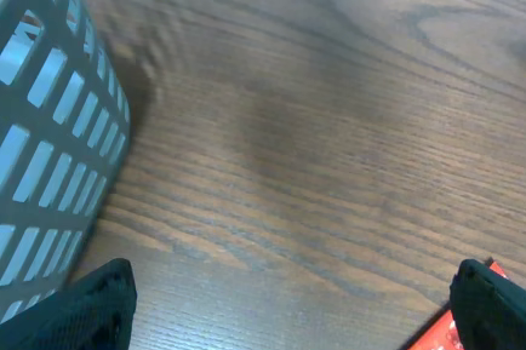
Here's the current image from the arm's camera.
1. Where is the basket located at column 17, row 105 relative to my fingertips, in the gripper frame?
left by 101 mm / up by 21 mm / forward by 64 mm
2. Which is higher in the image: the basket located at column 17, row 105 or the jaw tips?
the basket located at column 17, row 105
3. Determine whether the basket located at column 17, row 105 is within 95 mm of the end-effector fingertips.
no
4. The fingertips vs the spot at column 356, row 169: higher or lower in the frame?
lower
